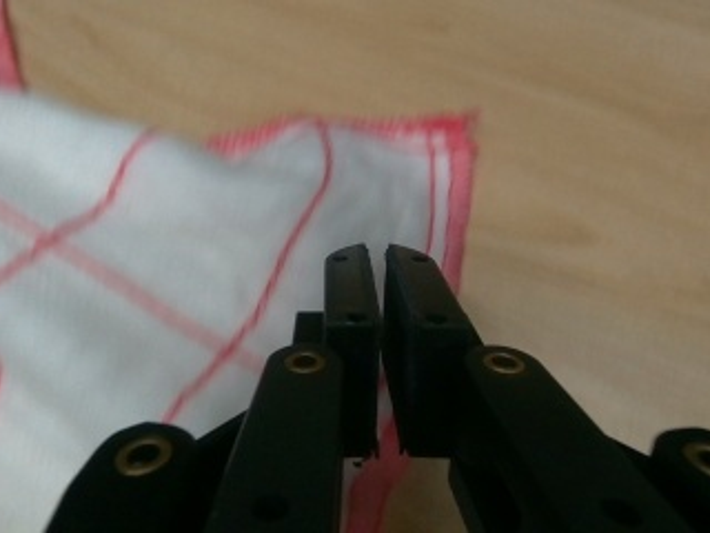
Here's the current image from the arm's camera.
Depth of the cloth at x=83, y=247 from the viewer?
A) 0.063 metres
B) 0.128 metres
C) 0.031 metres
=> B)
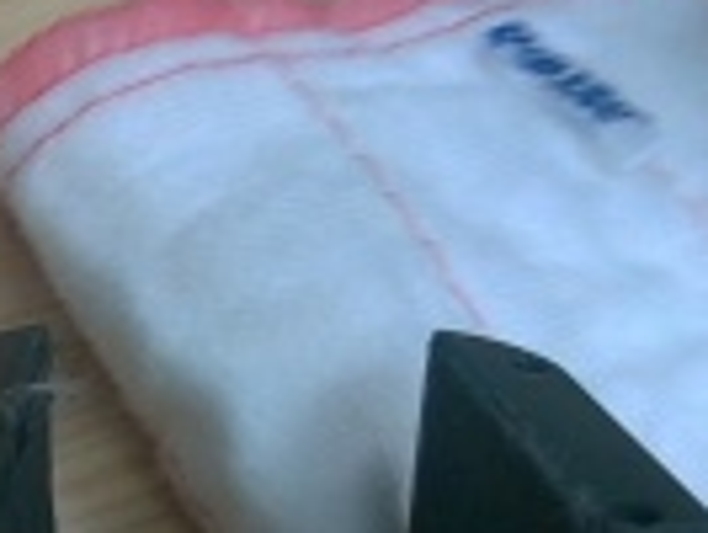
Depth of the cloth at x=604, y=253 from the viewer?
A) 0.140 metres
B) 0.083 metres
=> A)
